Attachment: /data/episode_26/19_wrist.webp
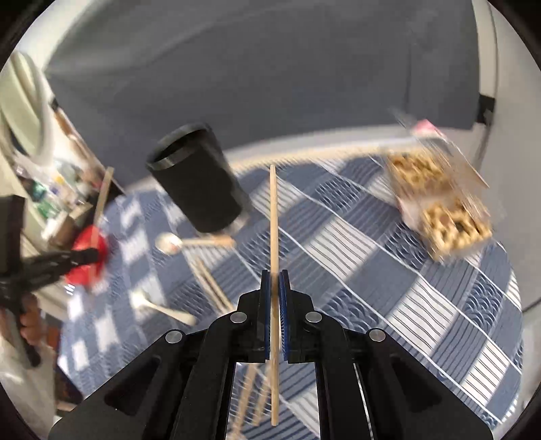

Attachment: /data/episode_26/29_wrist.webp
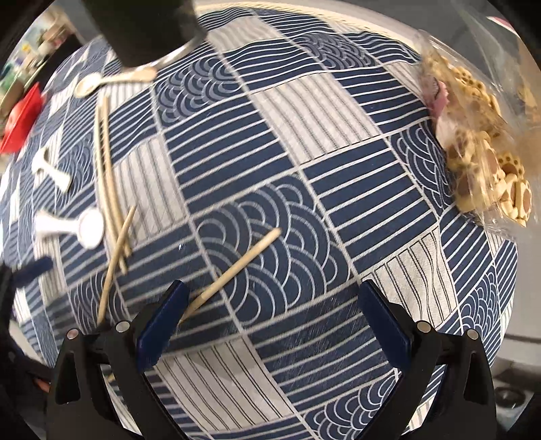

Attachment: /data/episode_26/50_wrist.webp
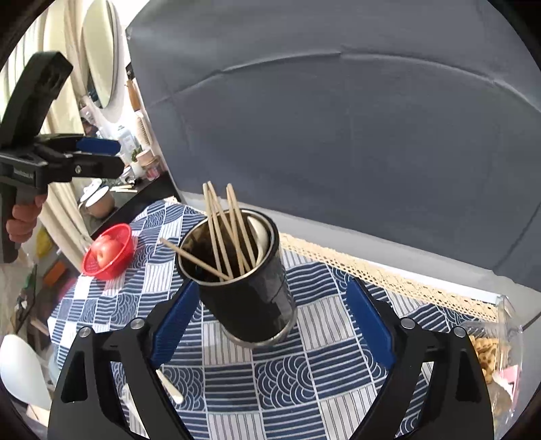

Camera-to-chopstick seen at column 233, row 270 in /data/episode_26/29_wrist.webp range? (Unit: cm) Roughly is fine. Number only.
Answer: 11
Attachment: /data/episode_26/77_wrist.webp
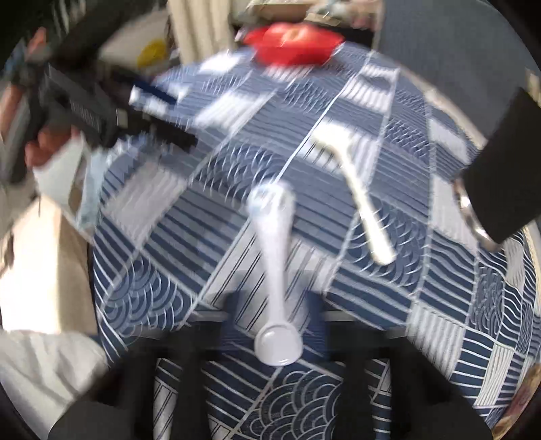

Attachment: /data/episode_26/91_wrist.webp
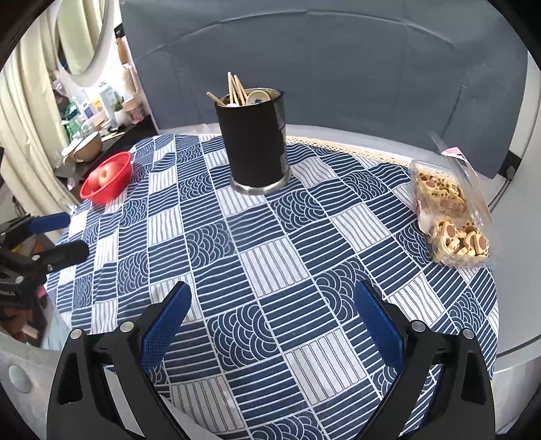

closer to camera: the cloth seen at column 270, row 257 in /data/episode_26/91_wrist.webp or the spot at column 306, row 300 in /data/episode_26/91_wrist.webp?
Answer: spot at column 306, row 300 in /data/episode_26/91_wrist.webp
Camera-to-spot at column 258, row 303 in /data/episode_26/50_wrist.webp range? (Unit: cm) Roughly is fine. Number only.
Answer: 19
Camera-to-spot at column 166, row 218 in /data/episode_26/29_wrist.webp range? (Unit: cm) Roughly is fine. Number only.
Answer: 12
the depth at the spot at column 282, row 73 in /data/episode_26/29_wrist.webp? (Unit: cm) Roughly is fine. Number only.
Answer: 14
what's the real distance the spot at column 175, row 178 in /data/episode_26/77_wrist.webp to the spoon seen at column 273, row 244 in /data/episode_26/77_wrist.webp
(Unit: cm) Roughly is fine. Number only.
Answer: 12
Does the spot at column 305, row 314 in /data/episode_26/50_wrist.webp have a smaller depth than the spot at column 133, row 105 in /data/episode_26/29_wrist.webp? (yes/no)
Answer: No.
